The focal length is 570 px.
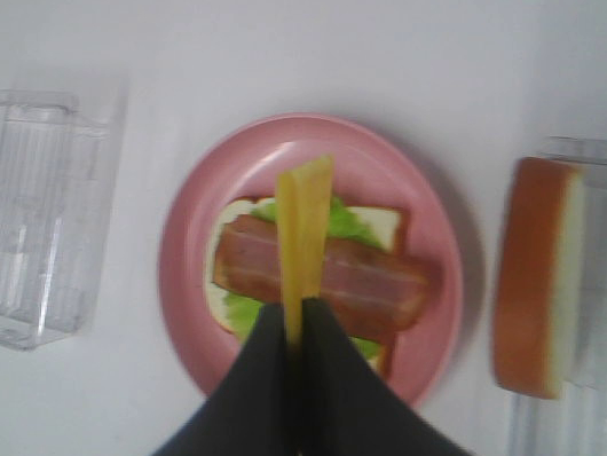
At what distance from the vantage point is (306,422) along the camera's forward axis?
10.5cm

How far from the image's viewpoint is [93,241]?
461 millimetres

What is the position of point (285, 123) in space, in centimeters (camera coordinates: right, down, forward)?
(-1.2, -7.1, 38.2)

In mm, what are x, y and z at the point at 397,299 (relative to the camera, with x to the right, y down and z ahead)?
(55, 41, 339)

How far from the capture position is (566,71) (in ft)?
1.142

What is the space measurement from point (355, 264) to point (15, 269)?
0.311 m

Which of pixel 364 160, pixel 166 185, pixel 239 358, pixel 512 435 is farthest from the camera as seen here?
pixel 166 185

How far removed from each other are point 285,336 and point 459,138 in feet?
0.961

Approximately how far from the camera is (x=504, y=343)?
0.225 meters

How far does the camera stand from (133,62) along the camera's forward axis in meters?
0.463

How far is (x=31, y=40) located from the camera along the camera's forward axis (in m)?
0.506

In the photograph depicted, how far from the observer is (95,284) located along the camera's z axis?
0.457 meters

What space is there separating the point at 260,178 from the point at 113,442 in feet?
0.754

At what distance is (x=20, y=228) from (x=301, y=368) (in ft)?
1.498

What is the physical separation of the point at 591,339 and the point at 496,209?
0.289 ft

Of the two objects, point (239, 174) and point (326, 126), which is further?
point (239, 174)

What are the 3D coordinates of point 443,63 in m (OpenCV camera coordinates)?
(0.092, -0.108, 0.374)

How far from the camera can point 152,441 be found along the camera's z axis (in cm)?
43.0

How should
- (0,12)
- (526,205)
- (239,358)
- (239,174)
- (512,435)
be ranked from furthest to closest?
(0,12) → (239,174) → (512,435) → (526,205) → (239,358)

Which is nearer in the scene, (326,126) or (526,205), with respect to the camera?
(526,205)

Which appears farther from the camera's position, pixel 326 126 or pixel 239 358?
pixel 326 126

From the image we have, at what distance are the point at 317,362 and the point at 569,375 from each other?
0.943 feet

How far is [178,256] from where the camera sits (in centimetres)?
41.0
